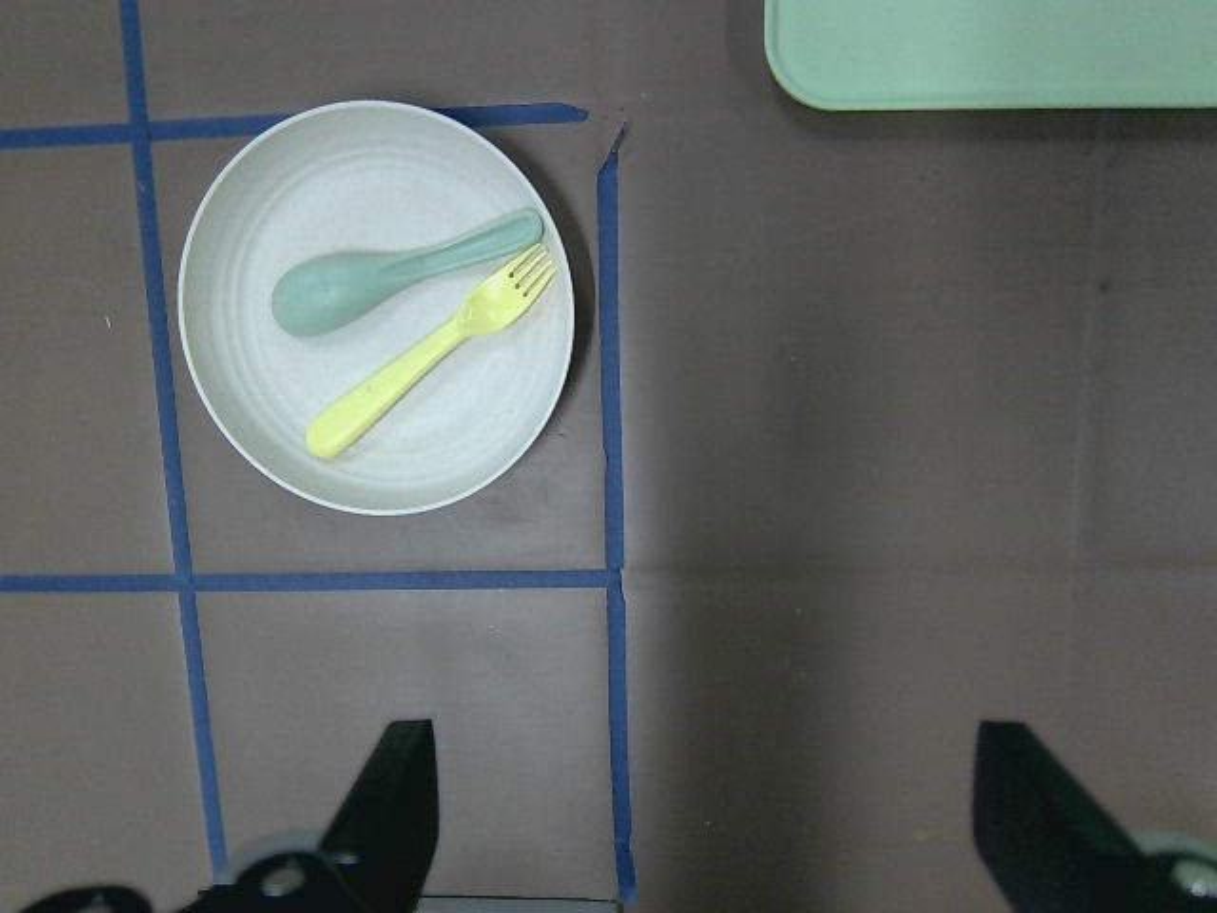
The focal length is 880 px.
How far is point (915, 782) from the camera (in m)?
0.482
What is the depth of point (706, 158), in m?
0.444
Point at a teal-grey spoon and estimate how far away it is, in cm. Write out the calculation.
Location: (331, 290)
Edge pixels: (275, 313), (533, 210)
Apparent span = sqrt((533 - 275)^2 + (313 - 210)^2) = 278 px
Physical span: about 14.5 cm
Depth = focal length * physical span / apparent span = 880 * 14.5 / 278 = 45.9 cm
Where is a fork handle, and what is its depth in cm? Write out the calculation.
Location: (348, 417)
Edge pixels: (310, 450), (456, 328)
Apparent span = sqrt((456 - 310)^2 + (450 - 328)^2) = 190 px
Physical span: about 10.2 cm
Depth = focal length * physical span / apparent span = 880 * 10.2 / 190 = 47.2 cm
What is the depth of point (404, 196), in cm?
45.2
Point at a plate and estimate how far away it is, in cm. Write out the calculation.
Location: (352, 175)
Edge pixels: (376, 101), (376, 514)
Apparent span = 514 - 101 = 413 px
Physical span: about 20.9 cm
Depth = focal length * physical span / apparent span = 880 * 20.9 / 413 = 44.5 cm
